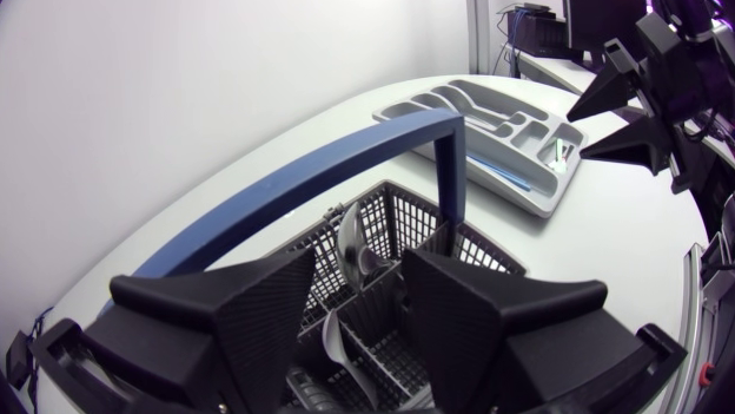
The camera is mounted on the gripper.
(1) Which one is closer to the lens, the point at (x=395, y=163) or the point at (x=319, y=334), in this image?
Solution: The point at (x=319, y=334)
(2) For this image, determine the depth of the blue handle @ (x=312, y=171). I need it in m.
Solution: 0.090 m
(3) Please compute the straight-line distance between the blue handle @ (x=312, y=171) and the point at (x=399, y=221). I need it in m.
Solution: 0.172 m
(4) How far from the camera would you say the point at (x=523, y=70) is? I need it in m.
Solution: 1.014 m
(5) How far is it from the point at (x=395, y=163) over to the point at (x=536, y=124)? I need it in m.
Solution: 0.290 m
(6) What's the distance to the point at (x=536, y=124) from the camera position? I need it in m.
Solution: 0.420 m
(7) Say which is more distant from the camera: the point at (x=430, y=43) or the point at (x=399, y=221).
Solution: The point at (x=430, y=43)
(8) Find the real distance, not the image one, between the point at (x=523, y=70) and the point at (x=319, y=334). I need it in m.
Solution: 1.382 m
